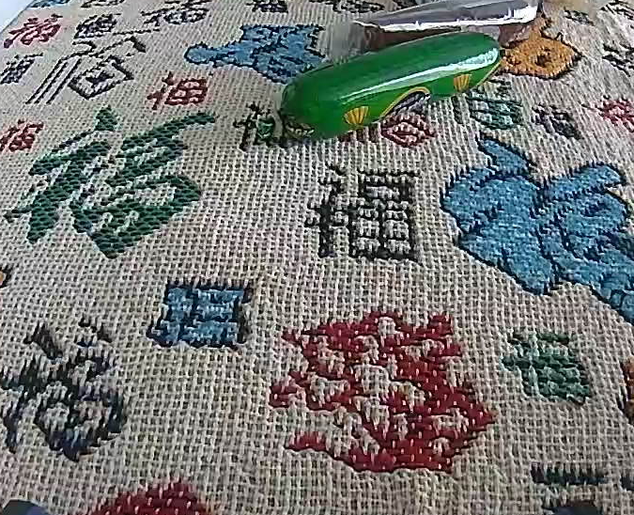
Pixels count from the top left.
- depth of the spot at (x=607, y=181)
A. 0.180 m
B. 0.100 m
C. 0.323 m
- A. 0.180 m
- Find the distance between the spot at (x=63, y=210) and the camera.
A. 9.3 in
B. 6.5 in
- B. 6.5 in
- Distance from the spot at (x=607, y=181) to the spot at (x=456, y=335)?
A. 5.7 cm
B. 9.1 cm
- B. 9.1 cm
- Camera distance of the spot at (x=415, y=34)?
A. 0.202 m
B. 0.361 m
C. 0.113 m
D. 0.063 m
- A. 0.202 m
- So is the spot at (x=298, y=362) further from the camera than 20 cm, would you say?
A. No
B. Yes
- A. No
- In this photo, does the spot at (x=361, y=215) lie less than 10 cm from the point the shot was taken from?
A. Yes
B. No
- B. No
